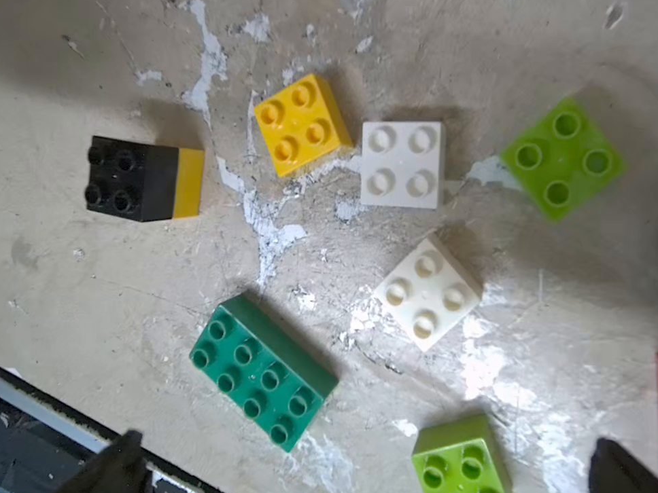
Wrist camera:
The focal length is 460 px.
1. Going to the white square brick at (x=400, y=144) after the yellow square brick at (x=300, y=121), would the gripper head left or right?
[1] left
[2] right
[2]
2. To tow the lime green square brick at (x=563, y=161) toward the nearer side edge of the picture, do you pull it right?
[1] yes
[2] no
[1]
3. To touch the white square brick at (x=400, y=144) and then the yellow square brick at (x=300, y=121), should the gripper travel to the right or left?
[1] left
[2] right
[1]
